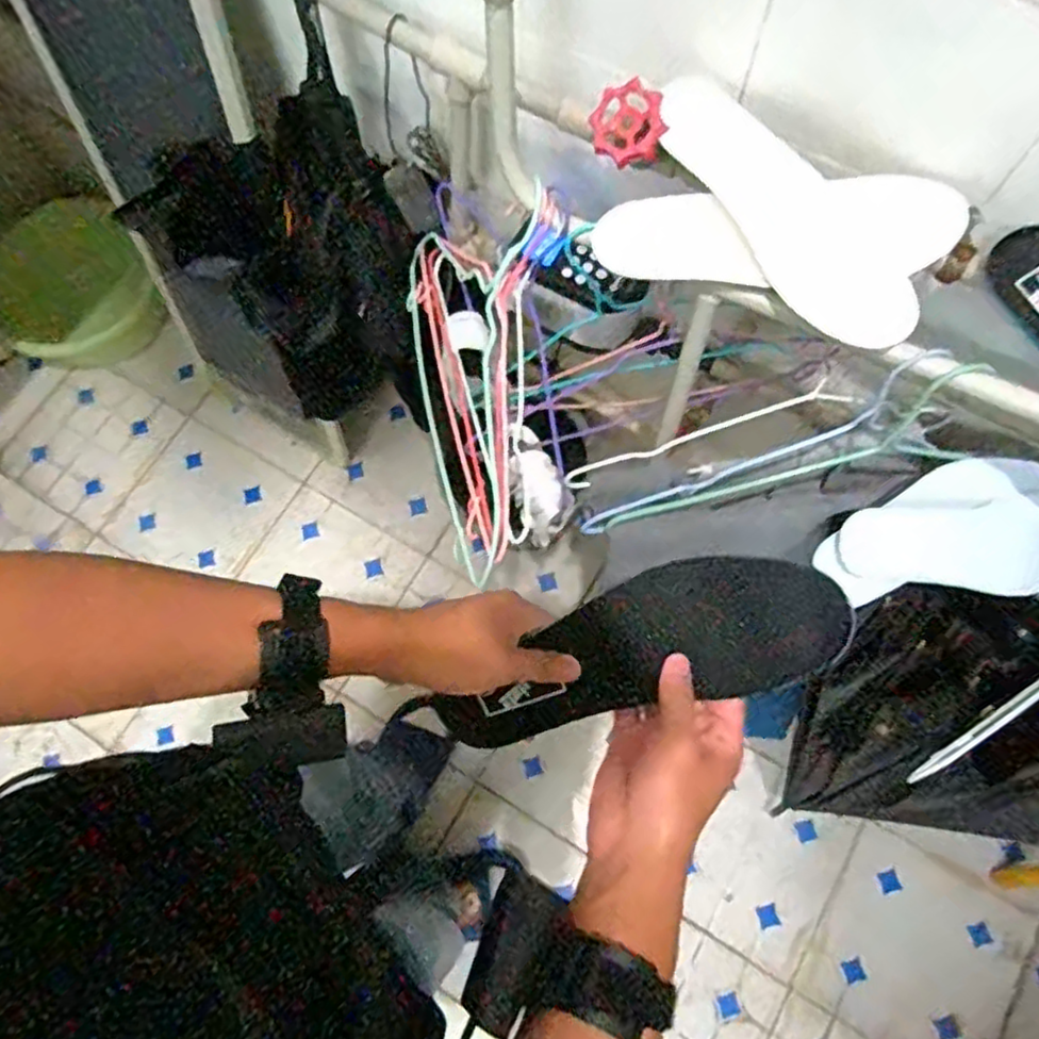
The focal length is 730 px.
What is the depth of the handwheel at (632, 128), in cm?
53.9
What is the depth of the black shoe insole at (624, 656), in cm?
45.6
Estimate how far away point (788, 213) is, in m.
0.533
